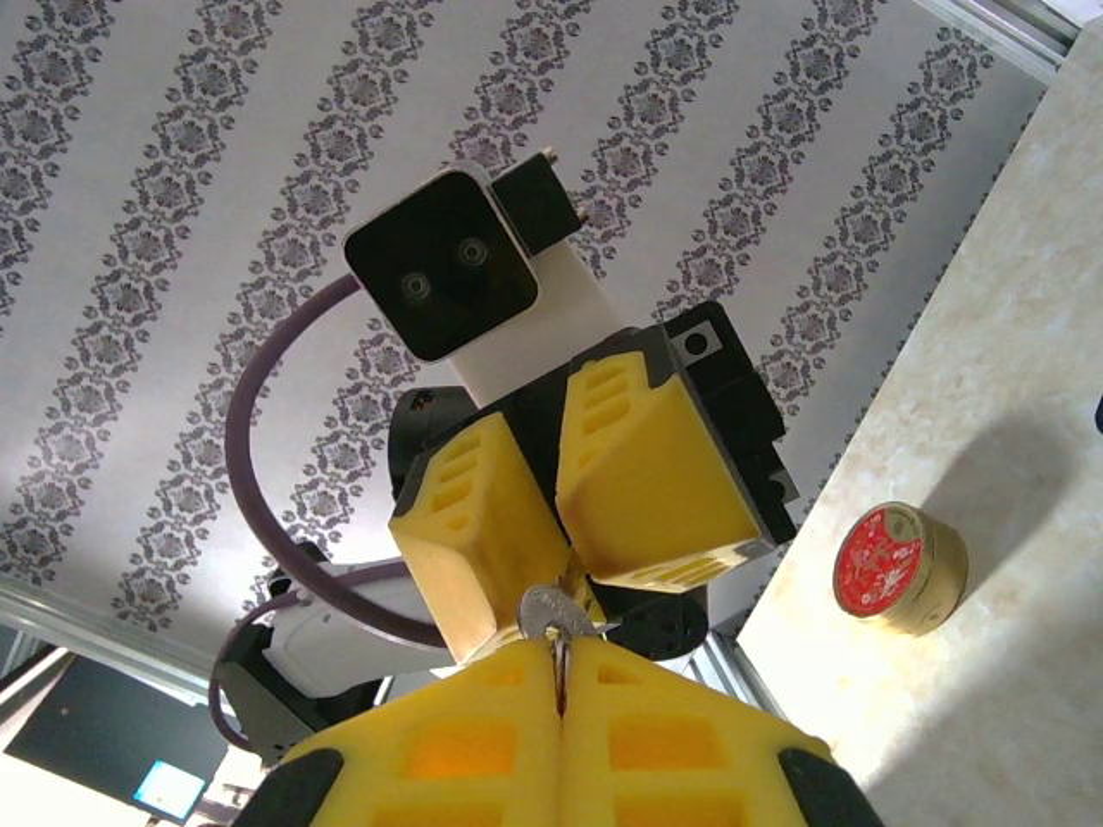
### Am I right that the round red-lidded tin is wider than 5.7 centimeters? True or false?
true

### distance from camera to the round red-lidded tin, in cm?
49.8 centimeters

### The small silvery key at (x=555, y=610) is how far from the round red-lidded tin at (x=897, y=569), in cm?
48.0 centimeters

